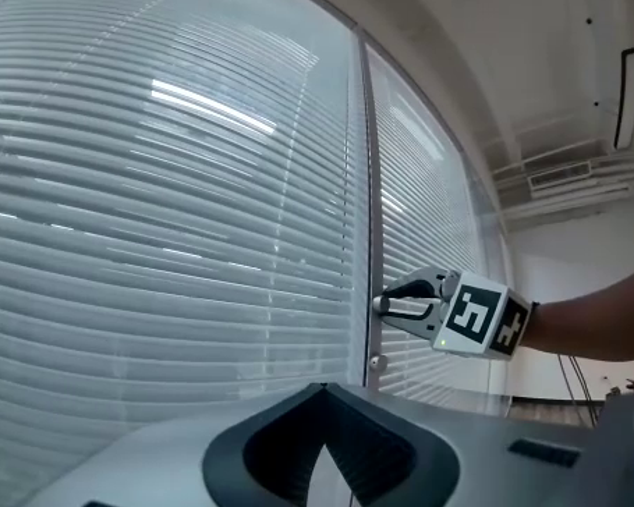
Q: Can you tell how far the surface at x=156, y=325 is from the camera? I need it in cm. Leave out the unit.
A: 16.7
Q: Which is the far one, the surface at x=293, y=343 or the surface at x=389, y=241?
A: surface at x=389, y=241
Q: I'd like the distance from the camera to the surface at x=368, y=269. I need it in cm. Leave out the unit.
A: 35.5
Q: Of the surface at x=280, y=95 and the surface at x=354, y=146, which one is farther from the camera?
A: surface at x=354, y=146
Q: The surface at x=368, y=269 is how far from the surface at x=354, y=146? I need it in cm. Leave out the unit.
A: 25.9
